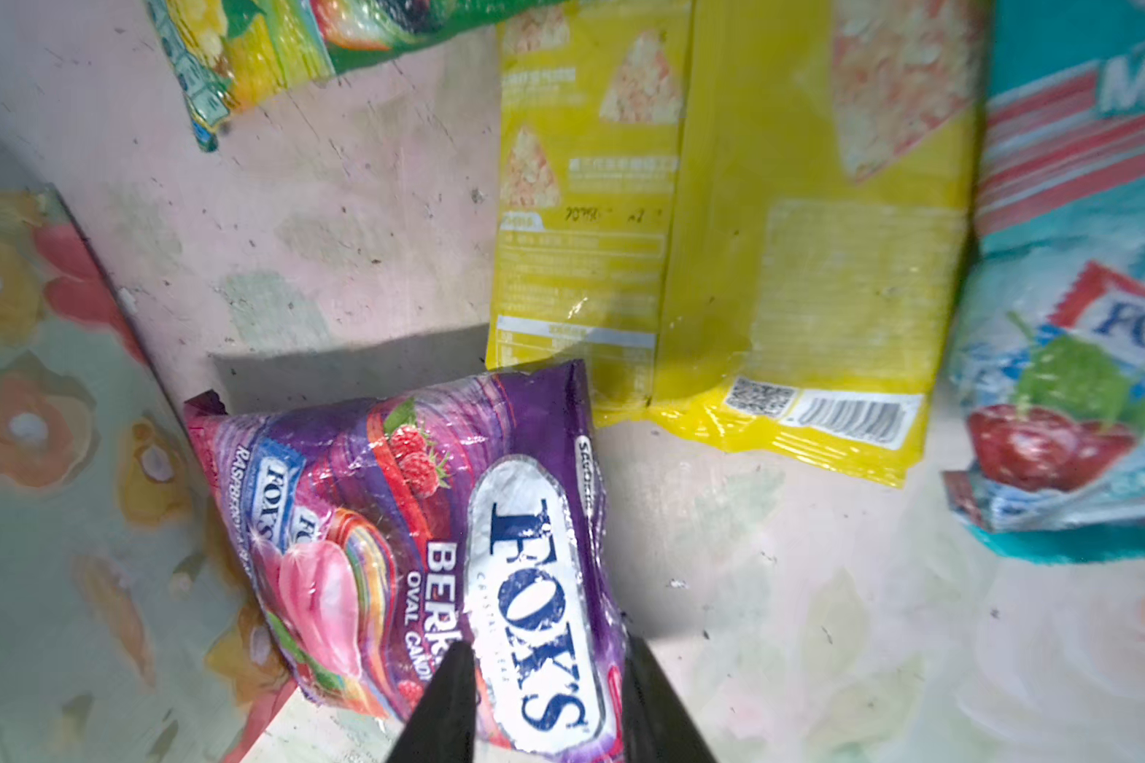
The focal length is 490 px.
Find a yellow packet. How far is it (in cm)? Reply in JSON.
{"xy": [774, 266], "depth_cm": 11.8}
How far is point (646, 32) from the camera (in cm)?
11.3
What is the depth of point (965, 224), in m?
0.111
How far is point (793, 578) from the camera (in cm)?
17.1
